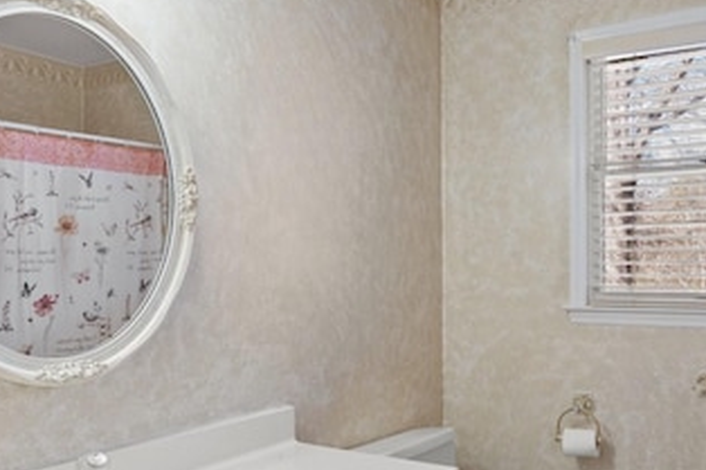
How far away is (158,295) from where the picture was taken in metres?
1.67

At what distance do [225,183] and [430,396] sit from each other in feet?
4.31

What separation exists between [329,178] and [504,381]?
110 cm

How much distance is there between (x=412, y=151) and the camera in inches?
104

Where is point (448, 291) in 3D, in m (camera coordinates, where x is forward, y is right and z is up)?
(2.80, 0.40, -0.24)

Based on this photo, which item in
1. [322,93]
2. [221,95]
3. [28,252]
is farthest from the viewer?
[322,93]

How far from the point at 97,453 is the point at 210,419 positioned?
1.11 feet

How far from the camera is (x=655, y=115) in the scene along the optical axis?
239 centimetres

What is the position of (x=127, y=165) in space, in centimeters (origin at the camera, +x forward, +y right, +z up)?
(164, -51, 15)

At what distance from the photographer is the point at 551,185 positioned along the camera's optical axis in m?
2.57

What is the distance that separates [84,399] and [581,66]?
200 cm

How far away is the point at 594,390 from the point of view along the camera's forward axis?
2.43 meters

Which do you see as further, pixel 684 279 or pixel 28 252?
pixel 684 279

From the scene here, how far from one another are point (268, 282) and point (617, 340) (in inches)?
51.1

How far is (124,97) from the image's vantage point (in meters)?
1.64

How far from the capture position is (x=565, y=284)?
2.52m

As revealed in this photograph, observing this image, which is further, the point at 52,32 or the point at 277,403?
the point at 277,403

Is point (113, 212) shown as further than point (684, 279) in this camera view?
No

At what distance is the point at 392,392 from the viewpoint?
2.47 meters

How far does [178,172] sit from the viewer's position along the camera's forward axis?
1.73 meters

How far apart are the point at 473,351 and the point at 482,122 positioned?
0.93 meters

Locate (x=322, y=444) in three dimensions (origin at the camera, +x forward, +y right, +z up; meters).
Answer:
(2.14, -0.09, -0.66)

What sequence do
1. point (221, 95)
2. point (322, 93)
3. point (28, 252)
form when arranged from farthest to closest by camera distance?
point (322, 93) > point (221, 95) > point (28, 252)
